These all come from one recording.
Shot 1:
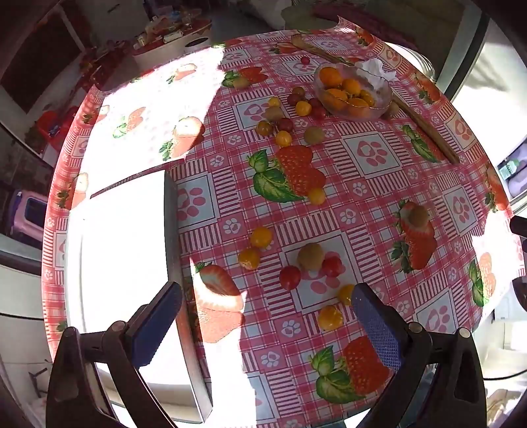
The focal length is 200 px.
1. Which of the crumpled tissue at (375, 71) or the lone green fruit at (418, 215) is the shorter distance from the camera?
the lone green fruit
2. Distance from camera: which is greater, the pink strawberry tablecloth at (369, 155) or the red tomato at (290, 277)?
the pink strawberry tablecloth
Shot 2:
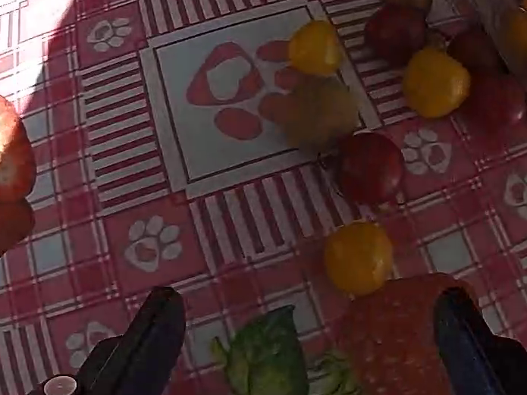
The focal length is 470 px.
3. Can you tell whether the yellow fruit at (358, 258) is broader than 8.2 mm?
yes
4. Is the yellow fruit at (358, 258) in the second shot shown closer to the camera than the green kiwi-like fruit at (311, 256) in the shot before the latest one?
yes
